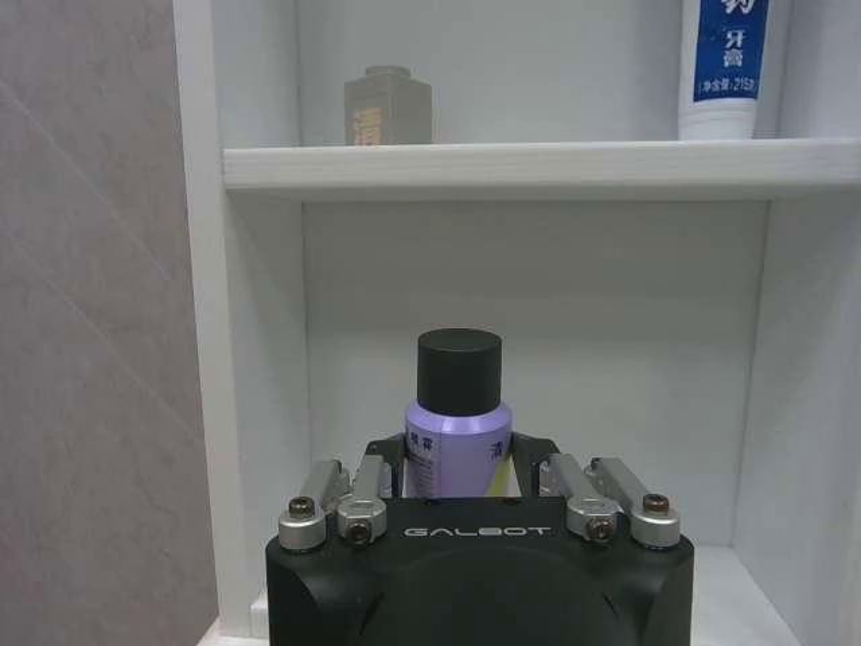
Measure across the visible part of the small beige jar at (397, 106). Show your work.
True size ≈ 4.4 cm
Opposite edges: (345, 106), (432, 106)
Size in the image = 432 - 345 = 87 px
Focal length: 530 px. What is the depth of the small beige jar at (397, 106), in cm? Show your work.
Distance = focal length · true size / size in the image = 530 · 4.4 / 87 = 26.8 cm
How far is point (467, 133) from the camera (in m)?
0.304
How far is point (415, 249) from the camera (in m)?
0.322
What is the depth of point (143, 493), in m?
0.391
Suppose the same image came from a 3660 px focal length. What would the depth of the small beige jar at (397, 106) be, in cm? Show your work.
Distance = focal length · true size / size in the image = 3660 · 4.4 / 87 = 185.1 cm
